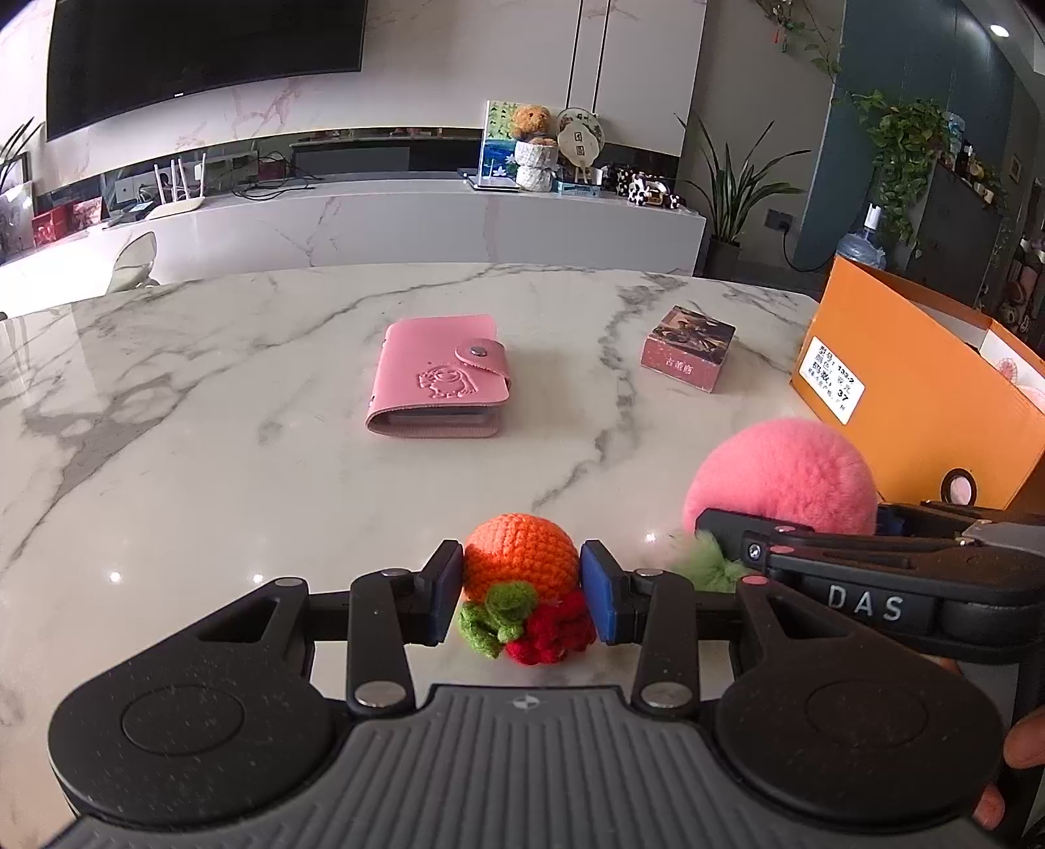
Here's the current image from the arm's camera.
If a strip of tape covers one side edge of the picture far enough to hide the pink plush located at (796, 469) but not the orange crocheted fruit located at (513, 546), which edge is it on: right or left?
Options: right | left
right
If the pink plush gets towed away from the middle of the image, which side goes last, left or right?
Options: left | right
left
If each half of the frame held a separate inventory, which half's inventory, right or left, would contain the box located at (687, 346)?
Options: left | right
right
